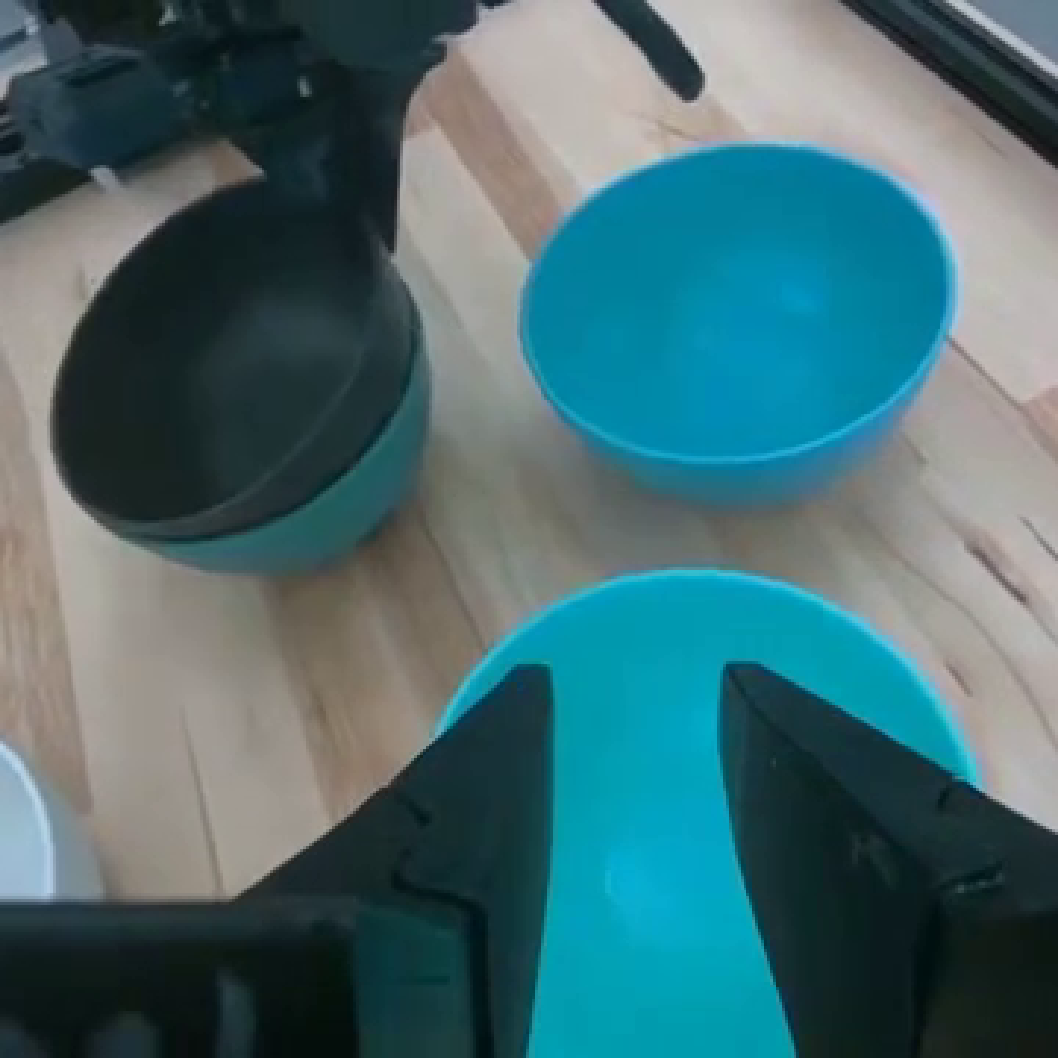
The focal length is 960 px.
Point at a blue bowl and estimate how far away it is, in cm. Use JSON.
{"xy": [739, 298], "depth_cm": 40.0}
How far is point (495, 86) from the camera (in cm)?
55.0
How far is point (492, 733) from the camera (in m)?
0.084
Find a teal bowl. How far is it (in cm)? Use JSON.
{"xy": [301, 542], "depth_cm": 33.5}
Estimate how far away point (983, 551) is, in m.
0.346
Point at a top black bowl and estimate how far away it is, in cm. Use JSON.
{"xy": [236, 362], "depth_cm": 39.9}
